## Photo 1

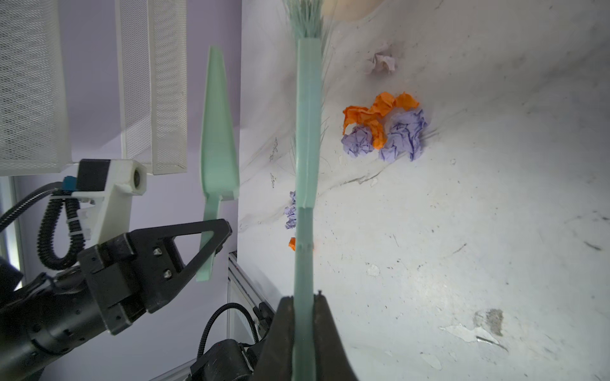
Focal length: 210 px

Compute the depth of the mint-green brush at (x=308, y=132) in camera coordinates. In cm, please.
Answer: 8.6 cm
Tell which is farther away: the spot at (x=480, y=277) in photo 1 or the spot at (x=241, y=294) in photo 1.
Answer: the spot at (x=241, y=294) in photo 1
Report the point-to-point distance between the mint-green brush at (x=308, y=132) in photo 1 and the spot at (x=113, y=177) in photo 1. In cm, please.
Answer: 21.5 cm
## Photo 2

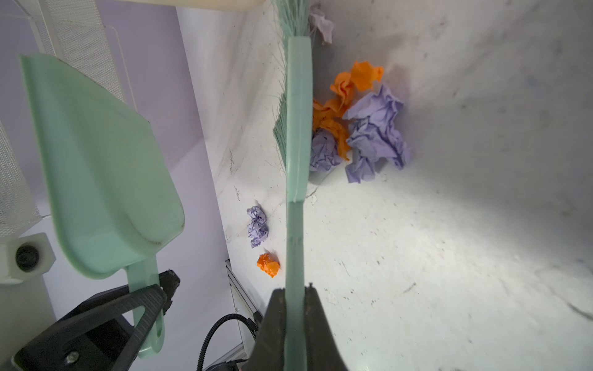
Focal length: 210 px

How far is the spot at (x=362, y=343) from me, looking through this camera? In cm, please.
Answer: 18.1 cm
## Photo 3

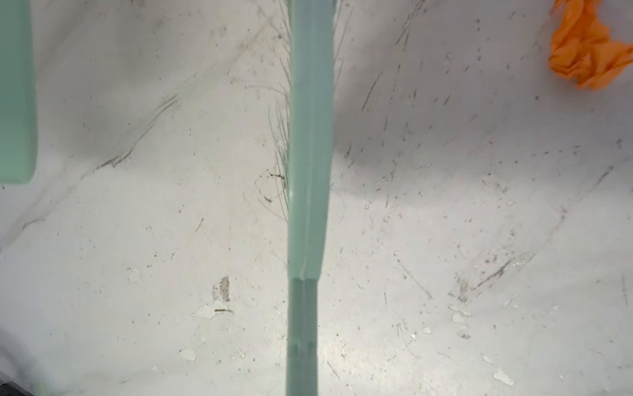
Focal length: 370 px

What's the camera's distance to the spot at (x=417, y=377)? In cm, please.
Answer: 21.6 cm
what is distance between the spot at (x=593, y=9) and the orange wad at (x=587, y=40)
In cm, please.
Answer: 1.2 cm
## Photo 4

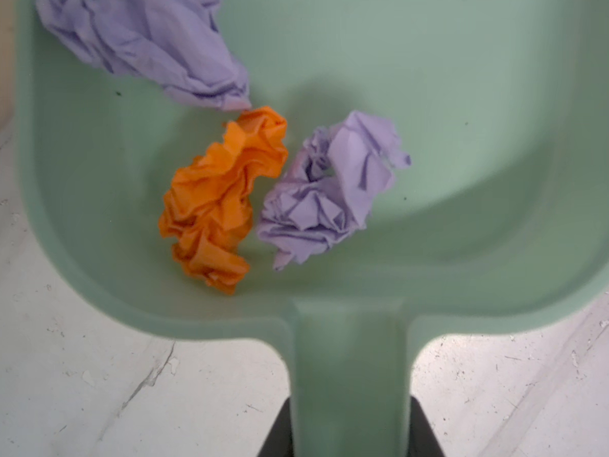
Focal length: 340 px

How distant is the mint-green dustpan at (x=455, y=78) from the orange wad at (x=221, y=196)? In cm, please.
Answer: 7.0 cm
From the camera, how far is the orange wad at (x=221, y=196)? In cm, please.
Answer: 9.2 cm
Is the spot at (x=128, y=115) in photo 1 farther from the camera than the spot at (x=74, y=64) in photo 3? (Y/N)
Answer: Y
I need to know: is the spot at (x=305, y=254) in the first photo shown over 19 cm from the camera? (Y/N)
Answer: N
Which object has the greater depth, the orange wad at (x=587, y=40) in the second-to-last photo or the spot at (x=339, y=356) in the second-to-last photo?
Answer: the spot at (x=339, y=356) in the second-to-last photo
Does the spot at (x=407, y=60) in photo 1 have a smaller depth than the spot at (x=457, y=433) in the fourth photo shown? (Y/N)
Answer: Y
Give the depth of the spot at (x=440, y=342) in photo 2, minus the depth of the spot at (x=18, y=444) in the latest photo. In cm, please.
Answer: -14.0 cm
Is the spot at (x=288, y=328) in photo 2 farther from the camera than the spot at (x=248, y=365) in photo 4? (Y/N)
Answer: N
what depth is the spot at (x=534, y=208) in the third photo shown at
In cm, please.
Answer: 19.2 cm
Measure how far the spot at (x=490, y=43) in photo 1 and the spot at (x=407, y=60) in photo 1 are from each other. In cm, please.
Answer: 6.3 cm
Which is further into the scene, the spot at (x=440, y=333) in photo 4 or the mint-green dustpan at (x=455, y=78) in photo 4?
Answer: the mint-green dustpan at (x=455, y=78) in photo 4
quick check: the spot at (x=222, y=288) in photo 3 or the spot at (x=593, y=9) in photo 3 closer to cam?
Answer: the spot at (x=593, y=9) in photo 3
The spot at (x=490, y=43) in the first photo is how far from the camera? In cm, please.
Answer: 15.7 cm
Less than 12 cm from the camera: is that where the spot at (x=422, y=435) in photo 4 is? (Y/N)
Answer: Y
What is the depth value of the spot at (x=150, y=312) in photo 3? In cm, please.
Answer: 31.5 cm
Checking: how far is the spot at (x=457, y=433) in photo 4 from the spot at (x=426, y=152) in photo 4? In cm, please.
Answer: 23.1 cm
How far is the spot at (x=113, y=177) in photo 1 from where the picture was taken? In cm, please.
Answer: 20.3 cm
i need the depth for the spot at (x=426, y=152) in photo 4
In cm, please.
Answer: 9.5 cm
